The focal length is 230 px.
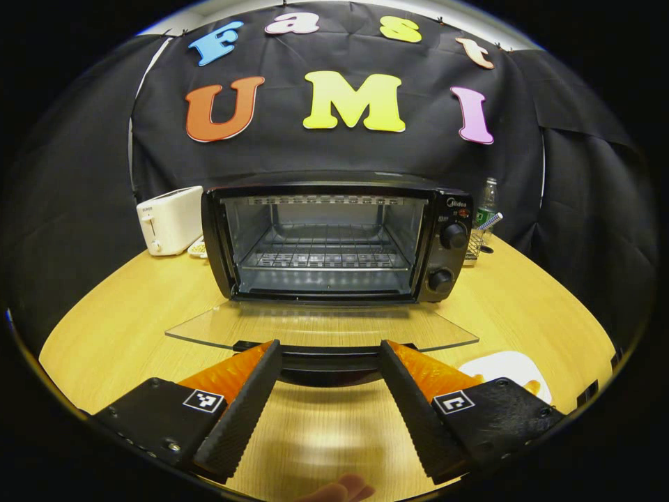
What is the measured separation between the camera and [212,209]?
223mm

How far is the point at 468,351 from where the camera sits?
212 mm

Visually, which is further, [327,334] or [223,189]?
[327,334]

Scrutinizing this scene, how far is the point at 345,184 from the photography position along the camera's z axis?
0.220 m

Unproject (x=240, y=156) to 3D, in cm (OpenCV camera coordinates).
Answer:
(-29.5, -33.9, 59.8)

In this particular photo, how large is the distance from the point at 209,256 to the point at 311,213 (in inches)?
10.34

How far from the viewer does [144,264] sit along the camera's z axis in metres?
0.386

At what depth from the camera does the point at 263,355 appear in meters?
0.117

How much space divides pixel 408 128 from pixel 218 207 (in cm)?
64.0

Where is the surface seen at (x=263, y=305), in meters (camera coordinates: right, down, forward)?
(-0.105, 0.089, 0.304)

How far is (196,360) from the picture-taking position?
19.6 cm

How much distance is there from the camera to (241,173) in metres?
0.619

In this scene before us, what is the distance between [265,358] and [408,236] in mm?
244

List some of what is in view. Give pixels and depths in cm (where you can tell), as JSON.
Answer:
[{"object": "light wooden table", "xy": [121, 328]}, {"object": "white plate", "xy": [504, 369], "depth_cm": 16.7}, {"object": "white toaster", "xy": [171, 219], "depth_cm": 39.6}]

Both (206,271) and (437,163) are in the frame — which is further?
(437,163)

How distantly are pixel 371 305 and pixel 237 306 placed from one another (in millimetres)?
196

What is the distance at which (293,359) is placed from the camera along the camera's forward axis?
0.453ft
